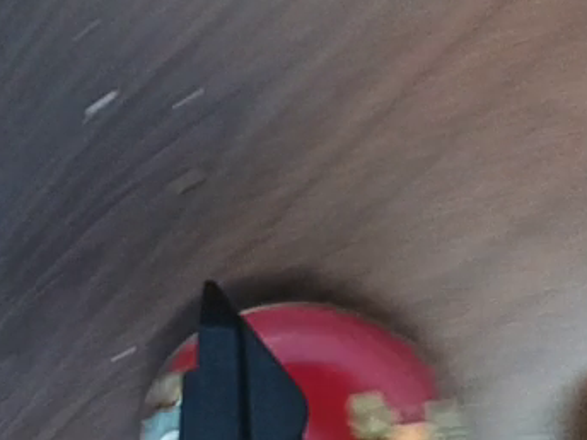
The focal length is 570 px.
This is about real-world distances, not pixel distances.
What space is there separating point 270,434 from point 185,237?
0.675ft

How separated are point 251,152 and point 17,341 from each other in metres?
0.194

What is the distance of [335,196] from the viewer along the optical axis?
27.2cm

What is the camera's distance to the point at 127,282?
0.999 feet

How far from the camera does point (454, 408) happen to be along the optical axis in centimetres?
25.5

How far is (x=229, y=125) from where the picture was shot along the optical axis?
287mm

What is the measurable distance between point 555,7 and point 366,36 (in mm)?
93

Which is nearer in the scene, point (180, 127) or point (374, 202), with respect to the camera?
point (374, 202)

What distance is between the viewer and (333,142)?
27.2 cm

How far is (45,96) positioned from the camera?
0.321 metres

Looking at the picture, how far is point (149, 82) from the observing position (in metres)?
0.300

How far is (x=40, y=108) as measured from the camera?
32.2cm

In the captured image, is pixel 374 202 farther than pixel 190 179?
No

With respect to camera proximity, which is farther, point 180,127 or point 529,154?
point 180,127

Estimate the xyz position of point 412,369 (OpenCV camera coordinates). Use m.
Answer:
(0.053, 0.065, 0.243)

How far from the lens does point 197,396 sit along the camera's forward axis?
8.9 centimetres

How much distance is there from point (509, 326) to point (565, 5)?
152 mm

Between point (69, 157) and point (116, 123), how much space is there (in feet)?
0.125

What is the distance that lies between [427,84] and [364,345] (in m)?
0.123

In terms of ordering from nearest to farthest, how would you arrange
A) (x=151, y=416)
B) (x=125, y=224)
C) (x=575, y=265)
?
(x=575, y=265)
(x=151, y=416)
(x=125, y=224)

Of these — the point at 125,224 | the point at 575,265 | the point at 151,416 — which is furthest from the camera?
the point at 125,224

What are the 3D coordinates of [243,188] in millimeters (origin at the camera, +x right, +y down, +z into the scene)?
(-25, -16, 285)

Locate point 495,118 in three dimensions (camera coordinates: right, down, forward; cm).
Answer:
(9.3, -4.7, 25.0)
